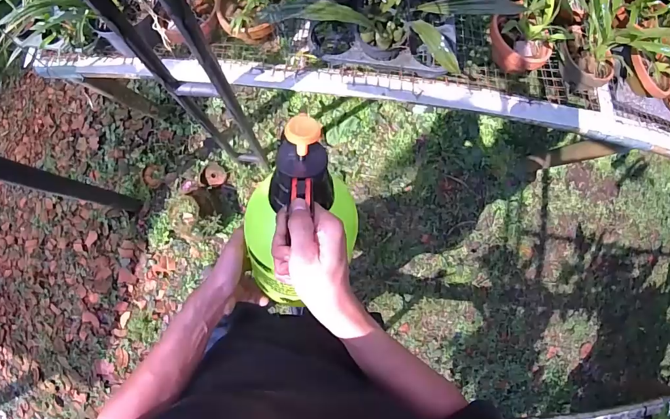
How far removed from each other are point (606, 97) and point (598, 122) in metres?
0.07

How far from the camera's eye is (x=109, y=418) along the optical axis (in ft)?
1.20

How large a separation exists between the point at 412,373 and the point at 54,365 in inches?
59.14

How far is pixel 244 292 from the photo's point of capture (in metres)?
0.57

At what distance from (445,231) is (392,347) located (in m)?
1.13

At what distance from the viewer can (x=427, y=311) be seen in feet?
4.66

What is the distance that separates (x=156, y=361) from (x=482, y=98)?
2.472 feet

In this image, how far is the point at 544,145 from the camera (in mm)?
1500

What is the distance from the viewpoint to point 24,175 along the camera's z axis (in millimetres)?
693

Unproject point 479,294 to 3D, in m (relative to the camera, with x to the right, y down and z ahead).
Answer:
(0.551, 0.321, 1.432)

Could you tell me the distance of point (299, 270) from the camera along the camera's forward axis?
1.158ft

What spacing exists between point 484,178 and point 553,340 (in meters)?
0.74

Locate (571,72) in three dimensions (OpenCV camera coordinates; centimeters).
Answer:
(53.7, -27.0, 73.7)

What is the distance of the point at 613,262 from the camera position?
1410mm

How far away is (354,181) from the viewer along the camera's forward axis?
56.71 inches

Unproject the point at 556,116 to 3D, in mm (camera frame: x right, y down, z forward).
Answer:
(501, -183, 780)

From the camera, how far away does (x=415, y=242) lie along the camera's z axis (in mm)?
1448
